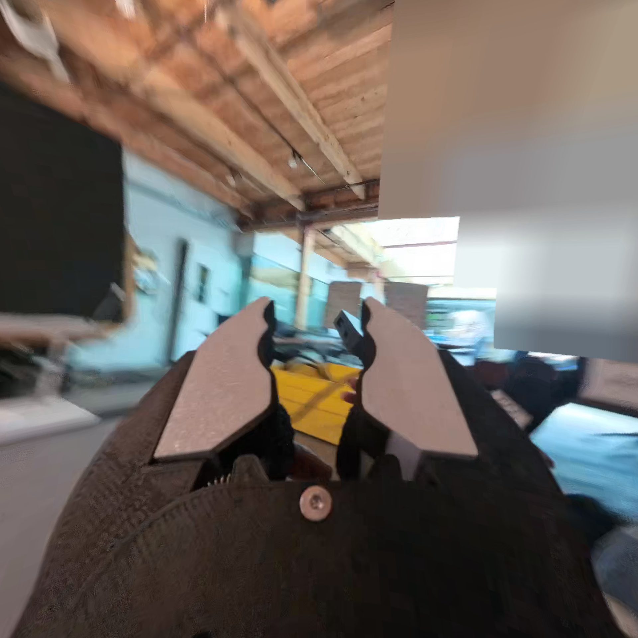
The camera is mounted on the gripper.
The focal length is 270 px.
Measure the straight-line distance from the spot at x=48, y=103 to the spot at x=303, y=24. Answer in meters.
2.74

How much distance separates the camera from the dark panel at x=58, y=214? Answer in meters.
0.47

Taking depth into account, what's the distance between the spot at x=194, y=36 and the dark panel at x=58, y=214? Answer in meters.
3.14

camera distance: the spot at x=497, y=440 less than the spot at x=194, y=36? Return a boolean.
true

